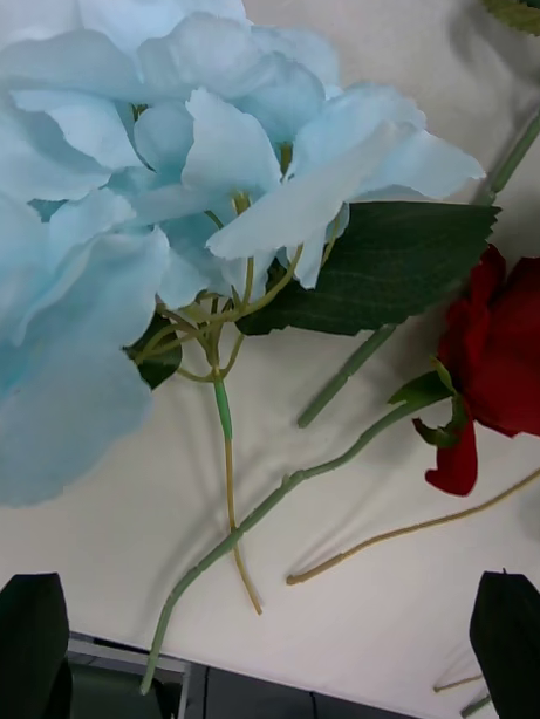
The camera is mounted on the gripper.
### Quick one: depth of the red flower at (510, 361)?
0.162 meters.

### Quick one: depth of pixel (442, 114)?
0.175 meters.

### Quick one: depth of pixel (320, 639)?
0.307 meters.

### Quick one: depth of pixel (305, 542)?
0.260 meters.

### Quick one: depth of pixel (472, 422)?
0.180 meters.

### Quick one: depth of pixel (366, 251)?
0.160 meters.

